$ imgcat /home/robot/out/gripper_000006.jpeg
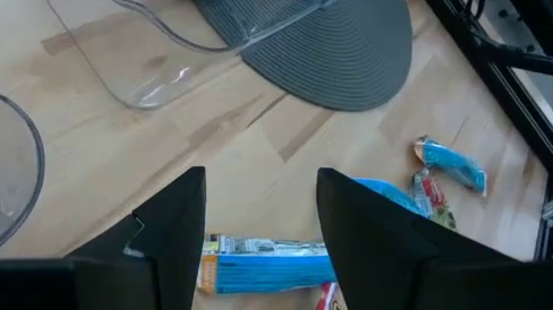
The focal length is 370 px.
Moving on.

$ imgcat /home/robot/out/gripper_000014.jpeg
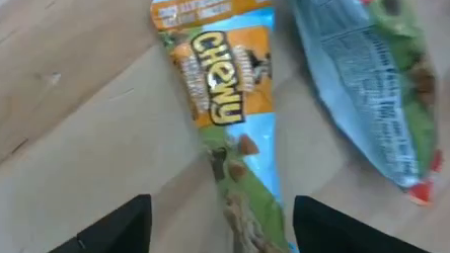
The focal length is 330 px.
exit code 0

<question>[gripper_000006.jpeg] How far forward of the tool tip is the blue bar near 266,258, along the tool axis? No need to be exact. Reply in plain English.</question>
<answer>The approach depth from the fingertips to the blue bar near 266,258 is about 10 centimetres.</answer>
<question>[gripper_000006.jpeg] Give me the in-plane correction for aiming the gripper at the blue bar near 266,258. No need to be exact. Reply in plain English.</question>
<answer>Centering the claw on the blue bar near 266,258 means moving it 2 centimetres to the right and 12 centimetres down.</answer>
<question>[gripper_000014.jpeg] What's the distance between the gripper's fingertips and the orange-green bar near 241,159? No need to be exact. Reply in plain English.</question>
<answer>The distance from the fingertips to the orange-green bar near 241,159 is 2 centimetres.</answer>
